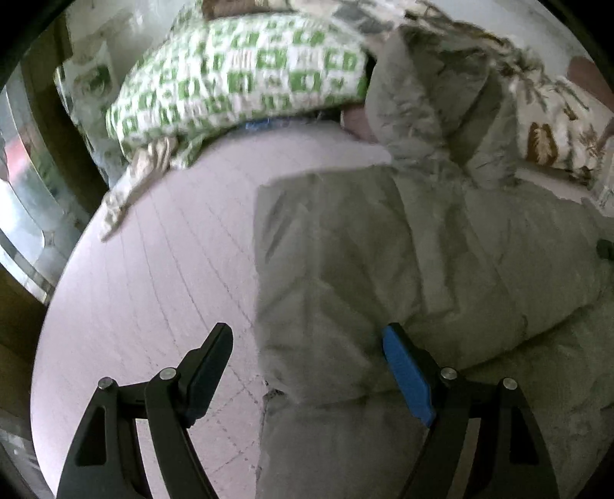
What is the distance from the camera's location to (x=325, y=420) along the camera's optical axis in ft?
0.38

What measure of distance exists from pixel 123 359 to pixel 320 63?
43.3 cm

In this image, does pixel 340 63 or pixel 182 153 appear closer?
pixel 340 63

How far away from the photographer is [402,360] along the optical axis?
8.7 cm

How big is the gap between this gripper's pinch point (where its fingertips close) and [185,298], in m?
0.14

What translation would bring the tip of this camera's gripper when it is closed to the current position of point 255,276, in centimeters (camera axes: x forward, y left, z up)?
(9.0, 4.8, 2.2)

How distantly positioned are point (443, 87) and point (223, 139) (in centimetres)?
40.8

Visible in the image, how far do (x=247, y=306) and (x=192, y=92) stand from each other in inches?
13.58

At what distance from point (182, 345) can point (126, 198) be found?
308 mm

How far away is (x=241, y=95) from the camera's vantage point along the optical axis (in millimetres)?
283

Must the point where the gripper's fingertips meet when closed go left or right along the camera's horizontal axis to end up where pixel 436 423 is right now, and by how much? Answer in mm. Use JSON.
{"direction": "right", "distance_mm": 38}

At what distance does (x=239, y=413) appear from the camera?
0.15m

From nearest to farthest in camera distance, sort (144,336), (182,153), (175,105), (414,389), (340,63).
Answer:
1. (414,389)
2. (144,336)
3. (340,63)
4. (175,105)
5. (182,153)

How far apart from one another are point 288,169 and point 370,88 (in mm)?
164

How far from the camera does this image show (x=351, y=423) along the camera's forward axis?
0.11 meters

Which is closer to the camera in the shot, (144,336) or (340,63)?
(144,336)

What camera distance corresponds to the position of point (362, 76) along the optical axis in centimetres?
24.8

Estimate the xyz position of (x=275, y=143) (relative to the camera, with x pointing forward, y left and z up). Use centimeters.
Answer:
(36.3, 5.2, 20.4)

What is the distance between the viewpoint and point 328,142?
362mm

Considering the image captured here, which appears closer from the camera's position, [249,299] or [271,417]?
[271,417]

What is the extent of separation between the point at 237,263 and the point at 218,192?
134 millimetres

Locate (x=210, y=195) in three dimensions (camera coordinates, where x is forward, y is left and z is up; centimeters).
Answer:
(30.3, 13.5, 9.6)

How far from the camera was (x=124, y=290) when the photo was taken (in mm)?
225

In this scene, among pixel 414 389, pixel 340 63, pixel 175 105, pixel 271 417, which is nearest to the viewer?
pixel 414 389

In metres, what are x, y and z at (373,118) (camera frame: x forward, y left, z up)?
(0.246, -0.084, 0.180)

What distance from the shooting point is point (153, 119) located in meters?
0.30

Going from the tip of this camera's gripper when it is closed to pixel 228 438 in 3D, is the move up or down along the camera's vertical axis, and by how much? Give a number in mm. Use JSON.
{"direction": "down", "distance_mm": 96}
